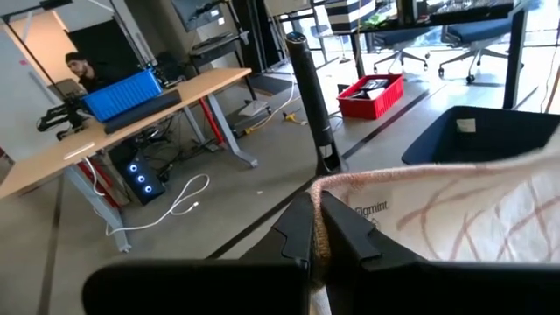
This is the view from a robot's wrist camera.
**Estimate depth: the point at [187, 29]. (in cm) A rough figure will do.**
It's roughly 293 centimetres from the lens.

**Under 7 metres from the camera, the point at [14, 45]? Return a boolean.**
true

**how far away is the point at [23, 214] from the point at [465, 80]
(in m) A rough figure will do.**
It's about 5.28 metres.

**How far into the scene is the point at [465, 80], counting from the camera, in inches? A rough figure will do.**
Estimated at 117 inches.

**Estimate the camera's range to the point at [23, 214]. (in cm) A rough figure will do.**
It's about 336 centimetres away.

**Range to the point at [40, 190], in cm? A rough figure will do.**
Its depth is about 388 centimetres.

